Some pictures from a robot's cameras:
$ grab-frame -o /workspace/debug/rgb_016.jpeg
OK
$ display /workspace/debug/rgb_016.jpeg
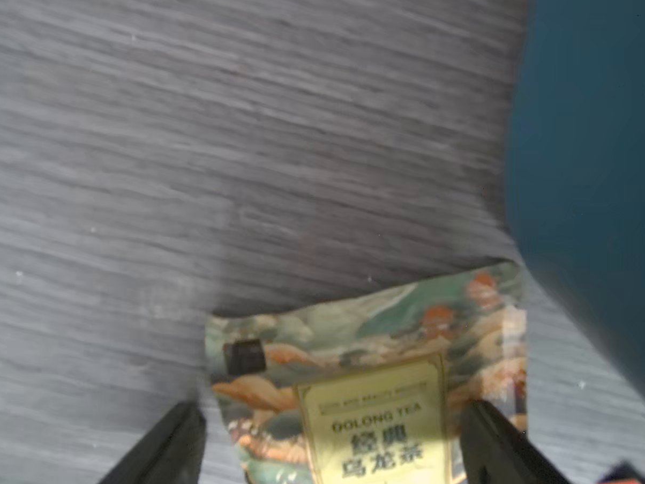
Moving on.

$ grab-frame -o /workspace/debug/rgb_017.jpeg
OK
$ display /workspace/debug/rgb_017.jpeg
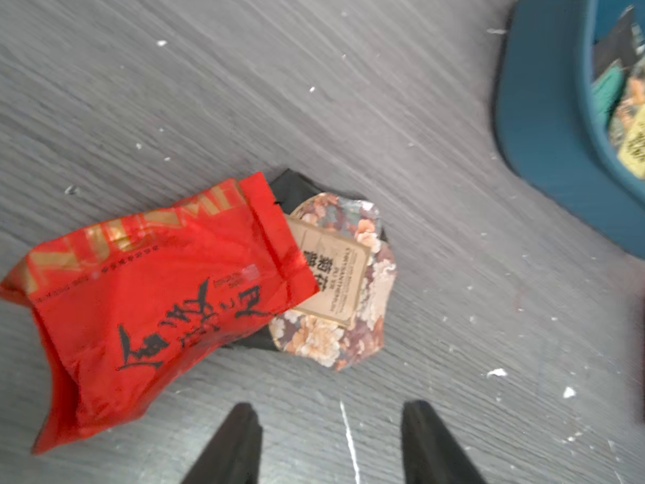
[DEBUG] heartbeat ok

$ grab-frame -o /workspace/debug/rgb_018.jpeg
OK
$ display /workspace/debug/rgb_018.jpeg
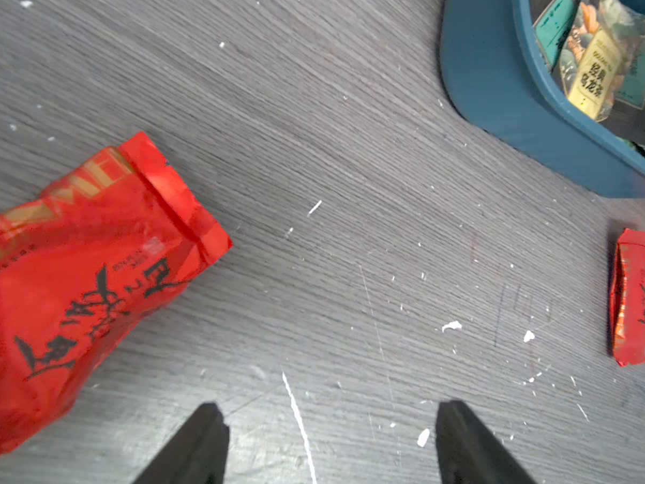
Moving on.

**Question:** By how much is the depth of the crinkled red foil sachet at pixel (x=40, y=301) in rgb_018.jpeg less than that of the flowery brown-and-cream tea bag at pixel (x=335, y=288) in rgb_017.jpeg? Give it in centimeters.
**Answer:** 6.1 cm.

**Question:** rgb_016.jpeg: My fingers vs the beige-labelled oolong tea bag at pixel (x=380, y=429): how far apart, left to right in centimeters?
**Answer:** Right by 1.4 cm.

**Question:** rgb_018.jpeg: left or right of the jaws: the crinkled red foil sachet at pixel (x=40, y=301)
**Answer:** Left.

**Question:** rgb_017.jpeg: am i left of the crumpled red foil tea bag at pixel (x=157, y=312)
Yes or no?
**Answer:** No.

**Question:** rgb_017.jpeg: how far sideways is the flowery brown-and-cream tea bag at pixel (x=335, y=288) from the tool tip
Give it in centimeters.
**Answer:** Right by 0.7 cm.

